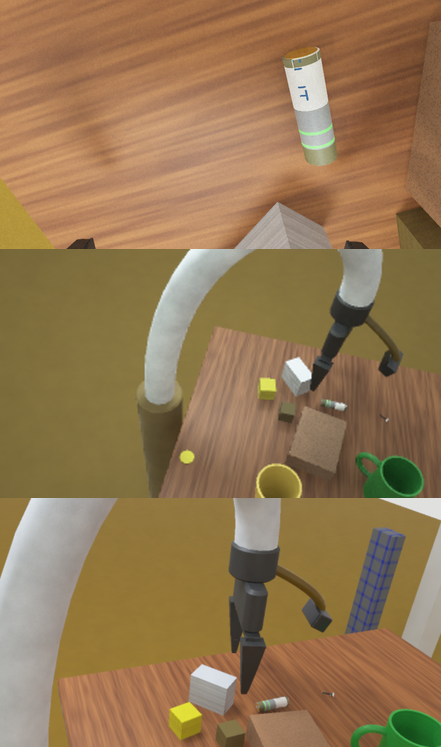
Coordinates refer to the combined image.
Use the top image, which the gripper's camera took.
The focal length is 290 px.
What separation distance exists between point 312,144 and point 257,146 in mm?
27

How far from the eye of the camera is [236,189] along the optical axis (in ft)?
0.50

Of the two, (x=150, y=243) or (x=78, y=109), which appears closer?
(x=78, y=109)

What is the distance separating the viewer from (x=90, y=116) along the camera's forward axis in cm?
13.4

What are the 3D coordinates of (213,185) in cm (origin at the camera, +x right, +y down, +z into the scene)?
(-0.4, 3.1, 15.0)

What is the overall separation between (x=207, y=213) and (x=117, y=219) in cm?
5.0

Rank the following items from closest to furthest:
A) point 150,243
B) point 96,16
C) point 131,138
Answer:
point 96,16
point 131,138
point 150,243

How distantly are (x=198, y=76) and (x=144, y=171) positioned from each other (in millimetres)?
56

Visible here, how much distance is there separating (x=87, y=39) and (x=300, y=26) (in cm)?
8.7

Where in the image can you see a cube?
(417, 230)

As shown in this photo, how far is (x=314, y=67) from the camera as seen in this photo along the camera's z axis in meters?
0.11

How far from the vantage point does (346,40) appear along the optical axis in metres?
0.12

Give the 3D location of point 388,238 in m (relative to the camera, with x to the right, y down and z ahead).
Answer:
(0.095, 0.064, 0.165)

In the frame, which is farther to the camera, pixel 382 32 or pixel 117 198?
pixel 117 198

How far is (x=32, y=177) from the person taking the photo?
0.15 metres

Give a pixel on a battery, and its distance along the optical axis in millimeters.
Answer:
[311, 104], 116 millimeters

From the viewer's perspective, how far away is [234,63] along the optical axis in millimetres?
124

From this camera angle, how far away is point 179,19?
116 millimetres

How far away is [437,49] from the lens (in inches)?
4.48
